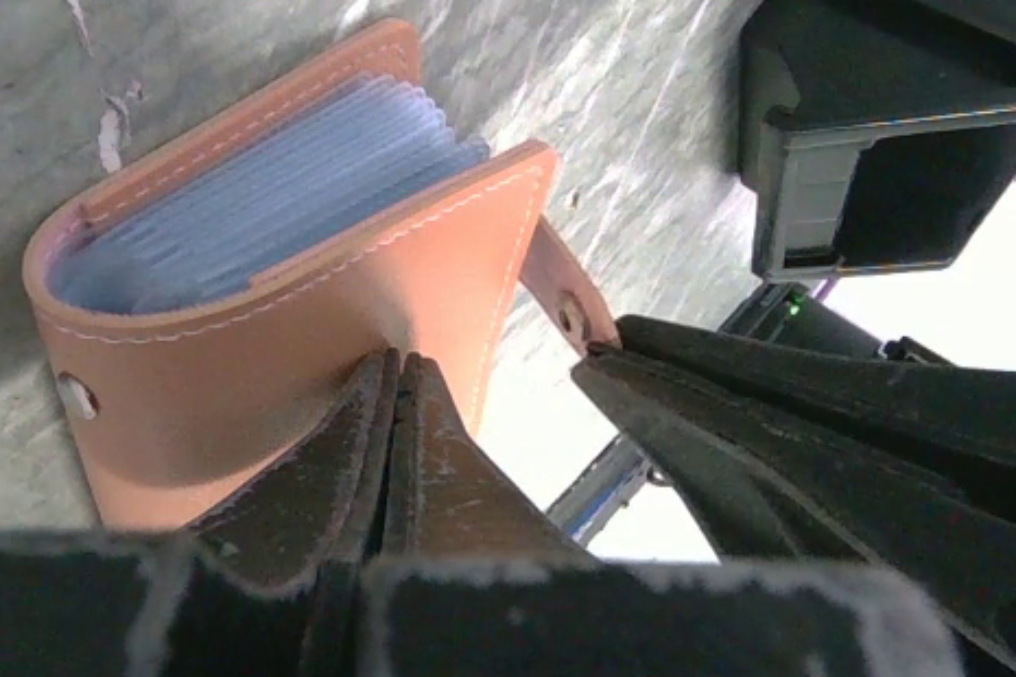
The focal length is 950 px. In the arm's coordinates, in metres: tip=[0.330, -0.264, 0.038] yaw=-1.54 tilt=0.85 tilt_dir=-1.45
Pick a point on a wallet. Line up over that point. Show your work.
Wallet: pixel (317, 234)
Spot straight below the gripper: (280, 279)
Gap right in the picture: about -0.005 m (measured in the arm's xy plane; from this camera angle, the point appears right of the landing spot)
Gap up in the picture: about 0.028 m
Picture right, in the arm's axes = (cos(yaw), sin(yaw)) = (cos(-1.54), sin(-1.54)) = (0.031, -1.000)
Picture up, in the arm's axes = (-sin(yaw), cos(yaw)) = (1.000, 0.031)
Move = gap right * picture right + gap up * picture up = -0.005 * (0.031, -1.000) + 0.028 * (1.000, 0.031) = (0.028, 0.006) m
Target = tip + move = (0.330, -0.264) + (0.028, 0.006) = (0.358, -0.258) m
Length of the move = sqrt(0.028^2 + 0.006^2) = 0.029 m
Already lined up (within 0.02 m)? 0.029 >= 0.02, so no
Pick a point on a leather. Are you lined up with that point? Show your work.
Leather: pixel (215, 376)
Spot straight below the gripper: (280, 279)
Gap right in the picture: about -0.028 m
Gap up in the picture: about 0.023 m (measured in the arm's xy plane; from this camera angle, the point appears below the landing spot)
Picture right, in the arm's axes = (cos(yaw), sin(yaw)) = (cos(-1.54), sin(-1.54)) = (0.031, -1.000)
Picture up, in the arm's axes = (-sin(yaw), cos(yaw)) = (1.000, 0.031)
Move = gap right * picture right + gap up * picture up = -0.028 * (0.031, -1.000) + 0.023 * (1.000, 0.031) = (0.022, 0.029) m
Target = tip + move = (0.330, -0.264) + (0.022, 0.029) = (0.352, -0.235) m
Length of the move = sqrt(0.022^2 + 0.029^2) = 0.036 m
Lined up (within 0.02 m)? 0.036 >= 0.02, so no
